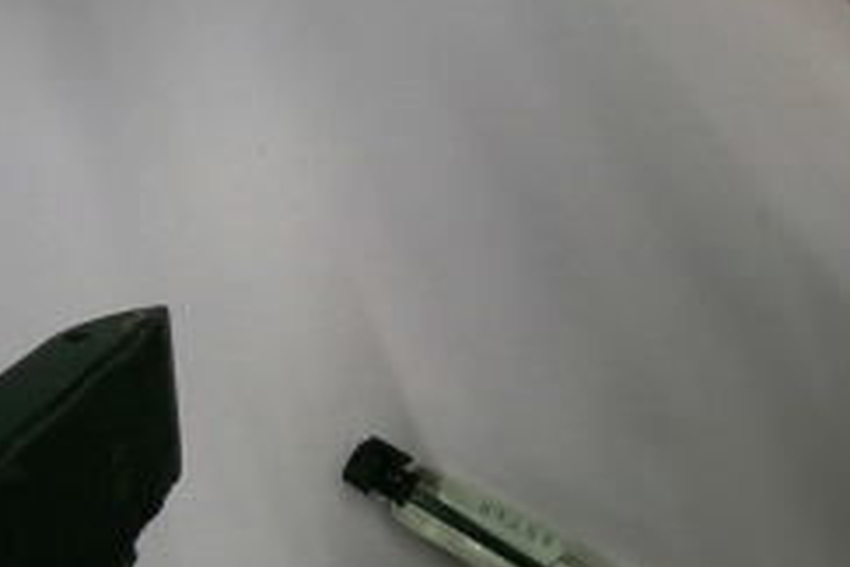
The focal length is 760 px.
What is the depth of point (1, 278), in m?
0.153
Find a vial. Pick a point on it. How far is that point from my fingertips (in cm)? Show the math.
Where the fingertips would meet: at (520, 320), depth ≈ 11.2 cm
Vial: at (480, 530), depth ≈ 12.5 cm
Forward = object depth − fingertip depth = 12.5 − 11.2 = 1.3 cm
Right of the fingertips ≈ -0.5 cm
Down from the fingertips ≈ 3.5 cm
Total distance = √(forward² + right² + down²) = √(1.3² + (-0.5)² + 3.5²) = 3.8 cm
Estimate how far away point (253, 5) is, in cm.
18.1
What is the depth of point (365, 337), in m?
0.146
